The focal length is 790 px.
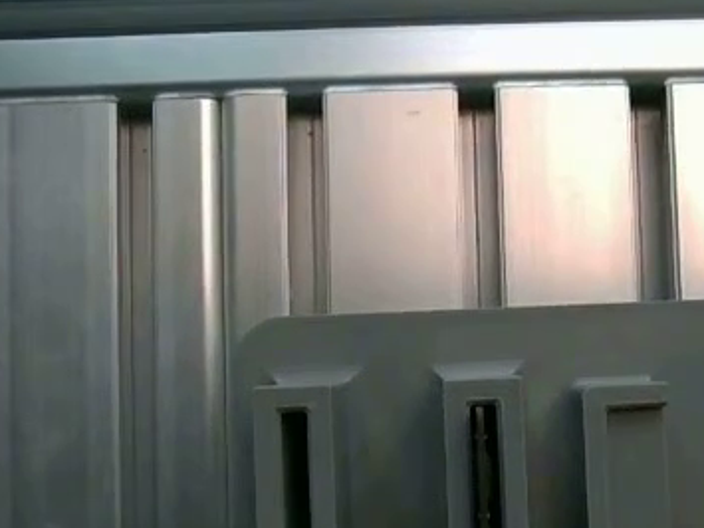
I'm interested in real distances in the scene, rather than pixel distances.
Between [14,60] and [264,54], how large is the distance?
0.058 metres

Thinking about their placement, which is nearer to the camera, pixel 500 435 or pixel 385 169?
pixel 500 435

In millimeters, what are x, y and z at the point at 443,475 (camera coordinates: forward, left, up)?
(166, -20, -46)

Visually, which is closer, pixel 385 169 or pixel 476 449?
pixel 476 449

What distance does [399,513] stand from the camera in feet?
0.548

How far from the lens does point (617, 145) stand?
17.8 centimetres

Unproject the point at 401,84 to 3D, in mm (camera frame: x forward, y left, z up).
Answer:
(184, -12, 41)

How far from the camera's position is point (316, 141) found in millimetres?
187

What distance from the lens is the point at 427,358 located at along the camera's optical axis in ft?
0.557

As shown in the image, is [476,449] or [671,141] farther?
[671,141]

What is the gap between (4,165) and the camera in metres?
0.191

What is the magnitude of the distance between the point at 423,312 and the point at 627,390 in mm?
46

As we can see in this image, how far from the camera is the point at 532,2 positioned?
184 mm

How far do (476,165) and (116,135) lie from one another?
8.3 cm

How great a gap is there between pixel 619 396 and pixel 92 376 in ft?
0.383

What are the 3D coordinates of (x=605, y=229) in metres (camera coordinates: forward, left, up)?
(0.176, -0.058, 0.008)

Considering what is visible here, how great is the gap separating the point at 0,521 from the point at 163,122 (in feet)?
0.321

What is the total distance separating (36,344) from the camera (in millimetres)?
185

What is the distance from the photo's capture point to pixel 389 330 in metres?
0.172

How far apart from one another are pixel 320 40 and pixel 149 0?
0.041 meters

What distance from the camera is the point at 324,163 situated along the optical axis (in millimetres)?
184
